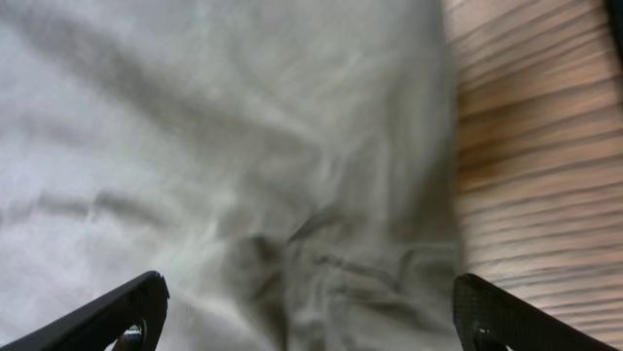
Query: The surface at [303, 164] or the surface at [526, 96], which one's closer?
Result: The surface at [526, 96] is the nearer one.
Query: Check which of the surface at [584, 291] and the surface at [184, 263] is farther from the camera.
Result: The surface at [184, 263] is the farther one.
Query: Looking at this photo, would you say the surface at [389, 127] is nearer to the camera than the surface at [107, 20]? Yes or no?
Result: Yes
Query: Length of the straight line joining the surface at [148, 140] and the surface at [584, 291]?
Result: It's about 8.2 in.
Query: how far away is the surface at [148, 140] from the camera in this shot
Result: Roughly 6.7 in from the viewpoint.
